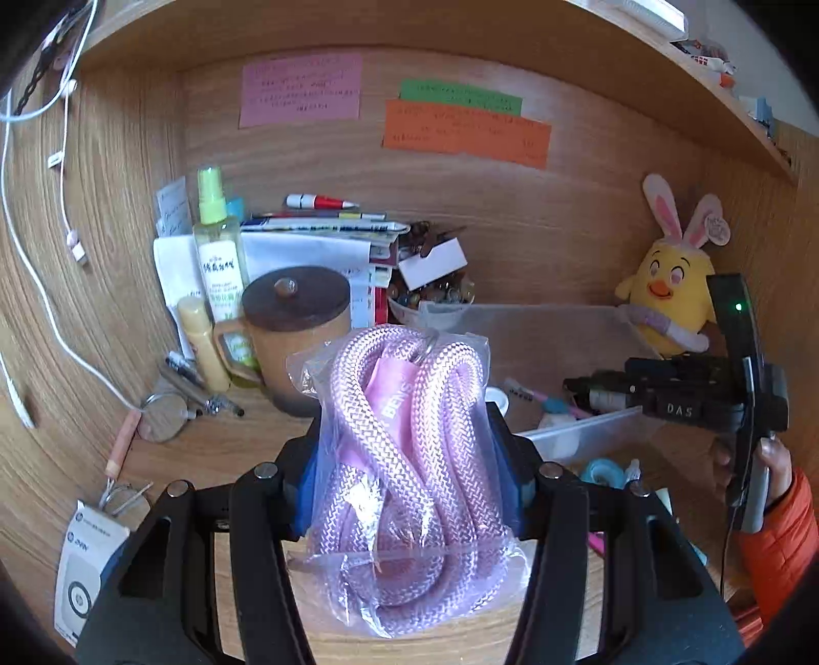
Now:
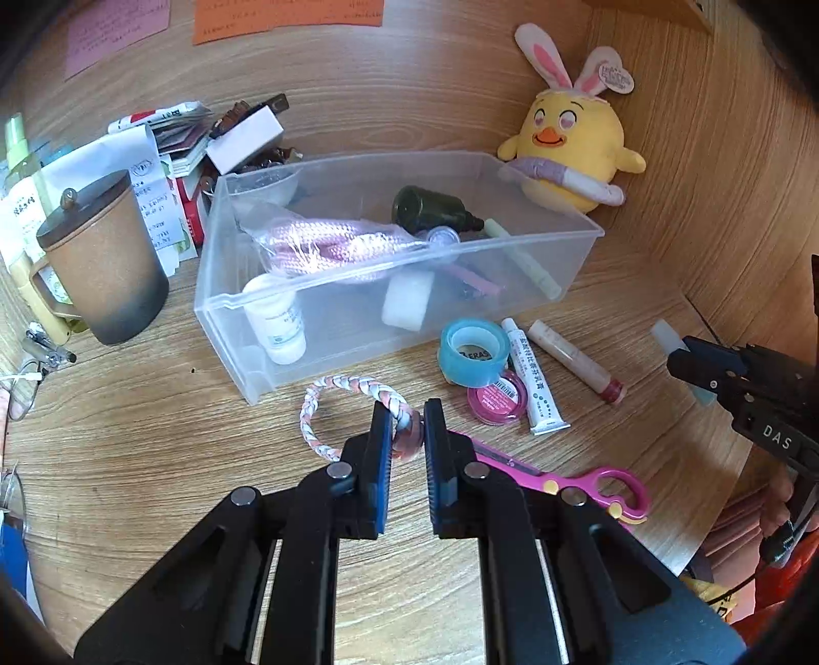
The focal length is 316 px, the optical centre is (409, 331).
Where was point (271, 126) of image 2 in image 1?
[458, 258]
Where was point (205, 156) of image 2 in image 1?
[397, 269]
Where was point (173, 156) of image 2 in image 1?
[377, 269]
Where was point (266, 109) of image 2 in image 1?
[455, 240]
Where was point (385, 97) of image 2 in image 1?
[539, 235]
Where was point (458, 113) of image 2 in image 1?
[591, 254]
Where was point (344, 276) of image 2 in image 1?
[549, 436]
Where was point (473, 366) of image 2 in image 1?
hidden
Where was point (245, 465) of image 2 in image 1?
hidden
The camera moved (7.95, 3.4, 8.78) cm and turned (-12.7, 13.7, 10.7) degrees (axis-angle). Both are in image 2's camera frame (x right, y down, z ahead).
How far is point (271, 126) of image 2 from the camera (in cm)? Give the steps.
Same point in image 1: (458, 258)
Lens distortion: too large to triangulate
Depth by eye ≈ 22.3 cm
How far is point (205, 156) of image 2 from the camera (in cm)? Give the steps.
Same point in image 1: (397, 269)
Lens distortion: too large to triangulate
Depth by eye ≈ 22.4 cm
